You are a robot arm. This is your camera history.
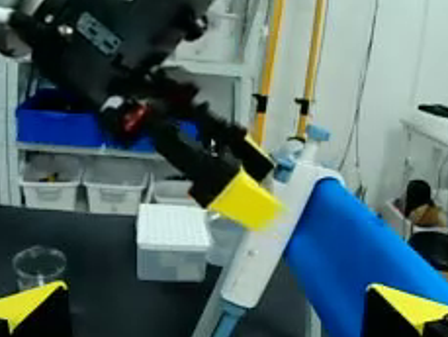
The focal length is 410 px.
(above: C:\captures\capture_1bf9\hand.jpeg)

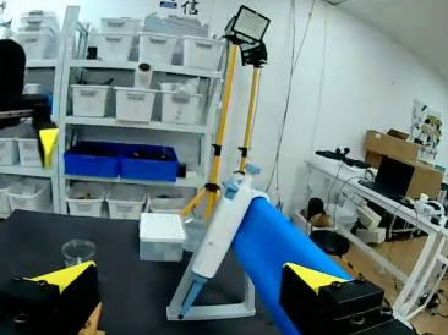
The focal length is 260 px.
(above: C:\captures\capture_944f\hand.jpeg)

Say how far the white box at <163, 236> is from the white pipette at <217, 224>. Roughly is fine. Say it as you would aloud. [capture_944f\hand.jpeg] Thirty-one centimetres.
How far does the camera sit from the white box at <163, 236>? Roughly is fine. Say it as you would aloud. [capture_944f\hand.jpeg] Fifty-seven centimetres.
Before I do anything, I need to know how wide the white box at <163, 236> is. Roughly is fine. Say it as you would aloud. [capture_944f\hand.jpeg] Eleven centimetres.
